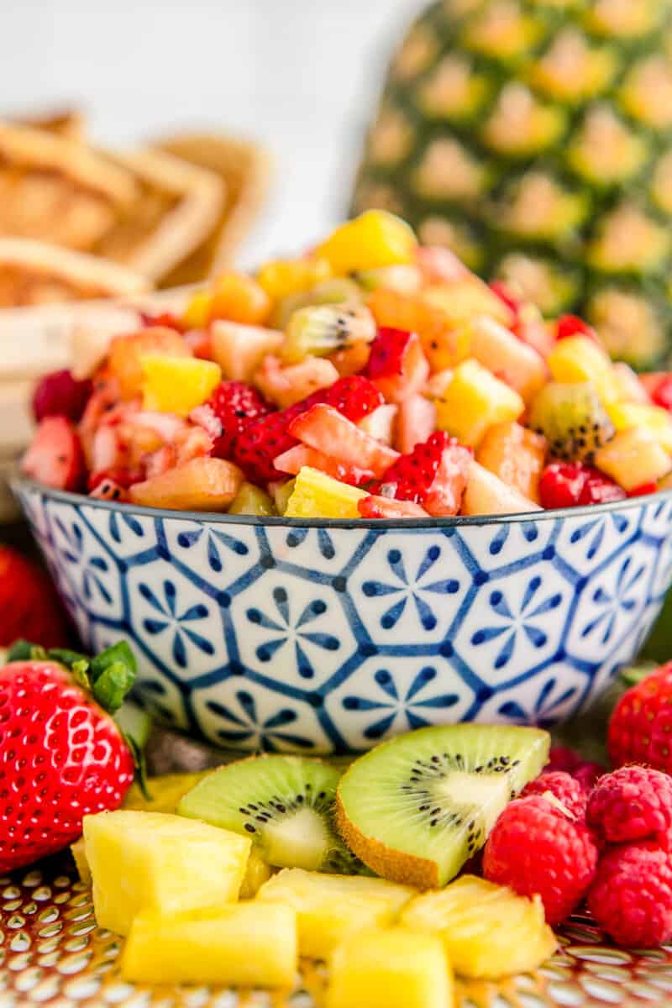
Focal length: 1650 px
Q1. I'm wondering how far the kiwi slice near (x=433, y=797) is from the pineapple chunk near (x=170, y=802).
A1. 0.058m

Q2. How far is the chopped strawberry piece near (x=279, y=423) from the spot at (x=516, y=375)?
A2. 0.058m

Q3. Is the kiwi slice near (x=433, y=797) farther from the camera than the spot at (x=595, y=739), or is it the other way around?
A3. The spot at (x=595, y=739)

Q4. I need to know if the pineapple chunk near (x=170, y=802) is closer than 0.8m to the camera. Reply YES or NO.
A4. YES

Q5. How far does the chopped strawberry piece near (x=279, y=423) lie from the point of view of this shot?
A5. 0.347m

